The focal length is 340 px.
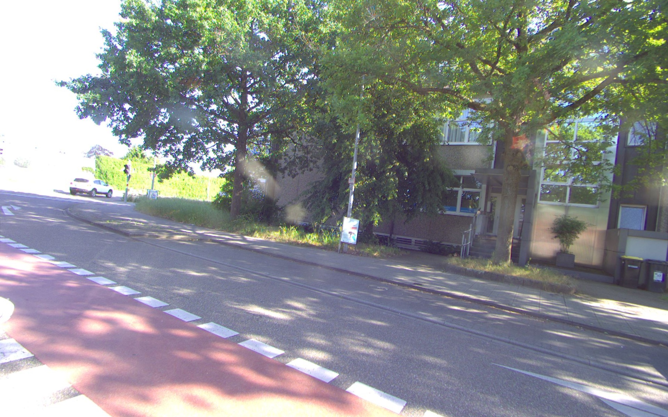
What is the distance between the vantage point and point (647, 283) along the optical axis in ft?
39.2

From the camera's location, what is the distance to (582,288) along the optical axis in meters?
10.5

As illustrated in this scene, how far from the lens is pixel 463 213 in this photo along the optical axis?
1883 centimetres

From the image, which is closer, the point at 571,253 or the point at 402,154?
the point at 402,154

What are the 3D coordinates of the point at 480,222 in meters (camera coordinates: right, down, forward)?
(6.51, 0.22, 15.35)

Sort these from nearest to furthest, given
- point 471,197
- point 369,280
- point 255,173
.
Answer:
point 369,280 → point 471,197 → point 255,173

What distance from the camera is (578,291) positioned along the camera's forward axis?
9607 millimetres

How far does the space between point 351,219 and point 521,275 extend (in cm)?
552

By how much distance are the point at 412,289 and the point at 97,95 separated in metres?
12.5

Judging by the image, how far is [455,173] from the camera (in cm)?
1605

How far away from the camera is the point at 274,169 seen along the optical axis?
22.2m

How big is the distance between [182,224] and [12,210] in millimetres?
6542

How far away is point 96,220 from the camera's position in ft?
44.5

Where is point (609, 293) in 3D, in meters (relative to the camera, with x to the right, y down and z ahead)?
(8.07, 2.15, 10.11)

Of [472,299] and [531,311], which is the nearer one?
[531,311]

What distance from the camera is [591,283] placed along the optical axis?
12234mm

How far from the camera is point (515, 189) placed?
10.3 meters

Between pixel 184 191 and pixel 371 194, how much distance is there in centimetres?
6922

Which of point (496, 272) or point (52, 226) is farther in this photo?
point (52, 226)

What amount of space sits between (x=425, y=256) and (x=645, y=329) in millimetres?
8750

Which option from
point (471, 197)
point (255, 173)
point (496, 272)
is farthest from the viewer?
point (255, 173)

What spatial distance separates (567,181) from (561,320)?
12.3 m

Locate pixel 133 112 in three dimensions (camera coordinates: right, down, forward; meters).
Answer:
(-7.55, -3.80, 12.80)
